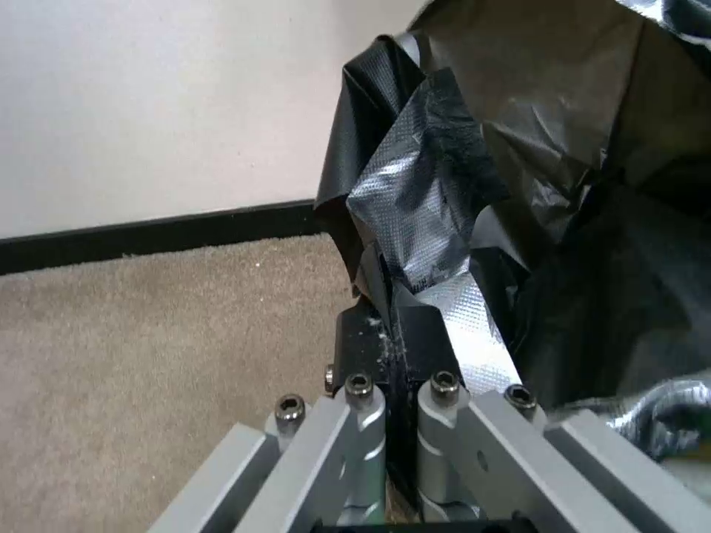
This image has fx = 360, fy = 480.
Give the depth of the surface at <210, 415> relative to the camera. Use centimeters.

Roughly 46.4 centimeters.

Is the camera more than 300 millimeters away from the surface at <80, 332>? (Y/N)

Y.

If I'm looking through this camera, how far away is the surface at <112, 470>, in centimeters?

Roughly 42.6 centimeters.

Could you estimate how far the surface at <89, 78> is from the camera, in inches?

Roughly 19.0 inches.

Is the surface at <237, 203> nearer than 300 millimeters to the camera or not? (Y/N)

N.

